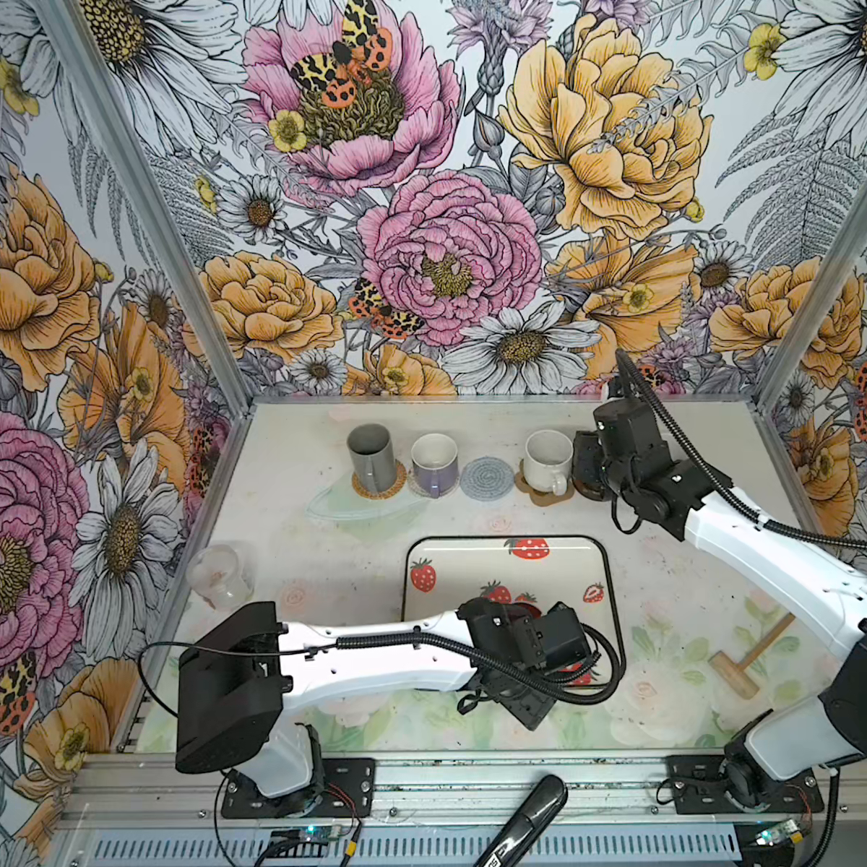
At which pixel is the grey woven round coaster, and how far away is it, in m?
(487, 477), 1.102 m
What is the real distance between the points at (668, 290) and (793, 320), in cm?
28.4
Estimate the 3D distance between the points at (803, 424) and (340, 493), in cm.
97.2
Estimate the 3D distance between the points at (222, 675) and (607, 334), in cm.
95.6
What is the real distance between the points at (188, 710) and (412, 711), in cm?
42.9
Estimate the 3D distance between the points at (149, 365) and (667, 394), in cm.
107.5
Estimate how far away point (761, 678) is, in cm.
85.8
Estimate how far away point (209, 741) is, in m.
0.415
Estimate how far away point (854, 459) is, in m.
0.998
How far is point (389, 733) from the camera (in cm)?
80.2
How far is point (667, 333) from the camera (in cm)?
116.1
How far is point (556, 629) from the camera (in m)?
0.595
